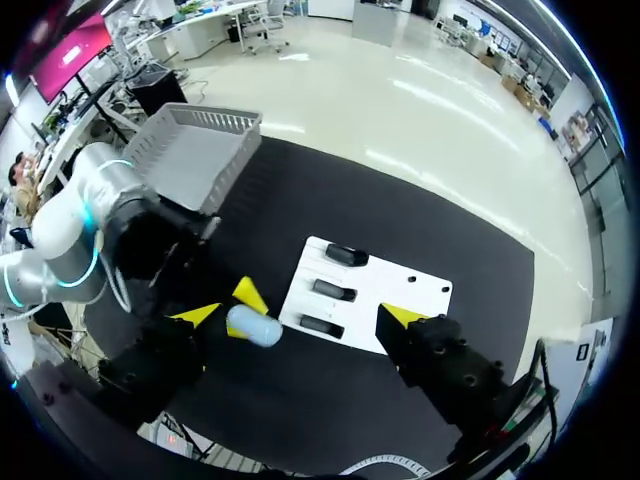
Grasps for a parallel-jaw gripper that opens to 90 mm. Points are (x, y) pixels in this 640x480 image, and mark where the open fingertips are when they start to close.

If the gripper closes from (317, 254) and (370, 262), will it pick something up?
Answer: Yes

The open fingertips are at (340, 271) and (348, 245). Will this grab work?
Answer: Yes

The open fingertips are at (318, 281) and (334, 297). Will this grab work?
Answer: No

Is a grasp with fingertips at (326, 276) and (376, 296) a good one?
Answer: No

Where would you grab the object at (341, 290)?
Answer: [[329, 303], [337, 279]]

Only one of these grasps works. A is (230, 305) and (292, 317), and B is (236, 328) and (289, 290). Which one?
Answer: A

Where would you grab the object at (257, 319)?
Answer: [[221, 313], [298, 331]]

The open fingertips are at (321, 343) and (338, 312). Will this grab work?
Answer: Yes

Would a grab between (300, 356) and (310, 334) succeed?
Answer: No

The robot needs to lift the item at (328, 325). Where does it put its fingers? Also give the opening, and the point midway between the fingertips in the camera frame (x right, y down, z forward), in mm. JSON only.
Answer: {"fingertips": [[316, 337], [325, 313]], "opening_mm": 42, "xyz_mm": [20, 145, 311]}

